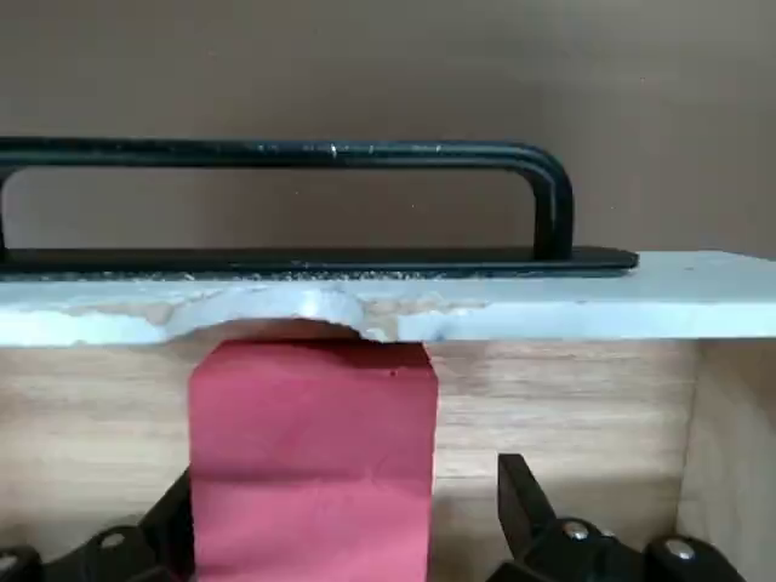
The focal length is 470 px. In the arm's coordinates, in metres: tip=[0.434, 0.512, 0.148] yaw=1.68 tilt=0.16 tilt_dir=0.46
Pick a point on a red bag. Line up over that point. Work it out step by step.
Red bag: pixel (312, 454)
Going straight down, the gripper lands at: (363, 457)
Error right in the picture: about -0.011 m
Error up in the picture: about 0.028 m
Picture right, in the arm's axes = (cos(yaw), sin(yaw)) = (cos(1.68), sin(1.68)) = (-0.109, 0.994)
Picture up, in the arm's axes = (-sin(yaw), cos(yaw)) = (-0.994, -0.109)
Move = error right * picture right + error up * picture up = -0.011 * (-0.109, 0.994) + 0.028 * (-0.994, -0.109) = (-0.027, -0.014) m
Target = tip + move = (0.434, 0.512) + (-0.027, -0.014) = (0.407, 0.498) m
Length of the move = sqrt((-0.027)^2 + (-0.014)^2) = 0.030 m
Already lined up (within 0.02 m)? 0.030 >= 0.02, so no
